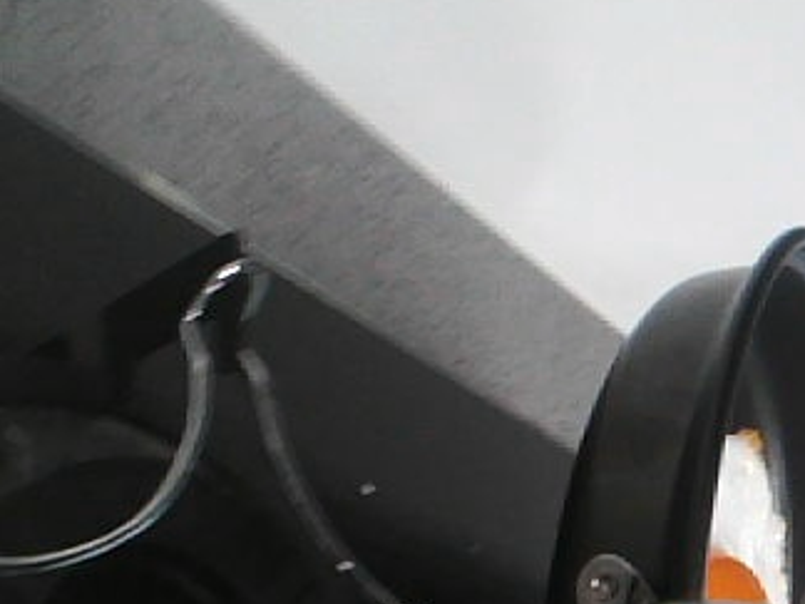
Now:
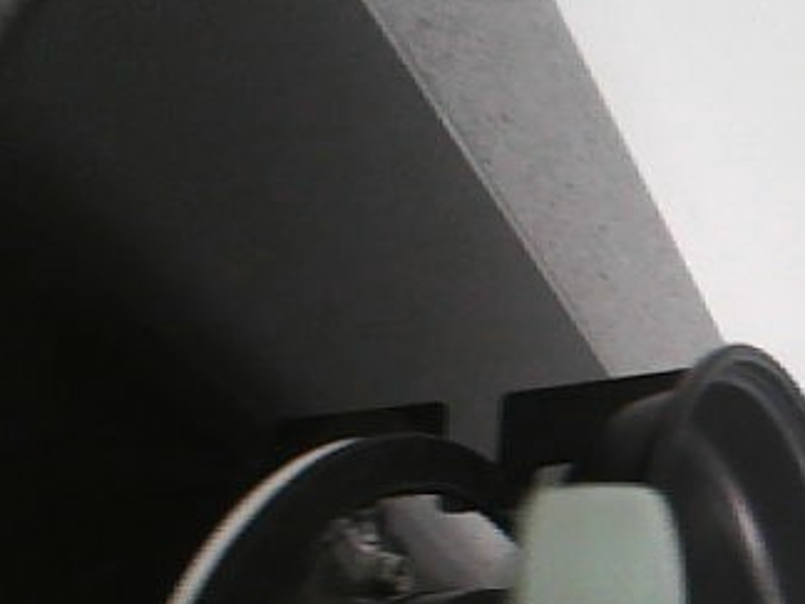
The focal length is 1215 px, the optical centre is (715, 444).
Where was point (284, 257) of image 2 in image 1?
out of view
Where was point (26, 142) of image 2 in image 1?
out of view
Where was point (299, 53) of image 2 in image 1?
out of view
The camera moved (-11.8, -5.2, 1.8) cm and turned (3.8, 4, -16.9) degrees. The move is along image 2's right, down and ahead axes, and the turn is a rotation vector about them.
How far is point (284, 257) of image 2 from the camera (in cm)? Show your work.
Match in image 1: out of view, so can't triangulate
Estimated depth ~ 25.8 cm
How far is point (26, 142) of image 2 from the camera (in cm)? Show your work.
Match in image 1: out of view, so can't triangulate
Estimated depth ~ 19.7 cm
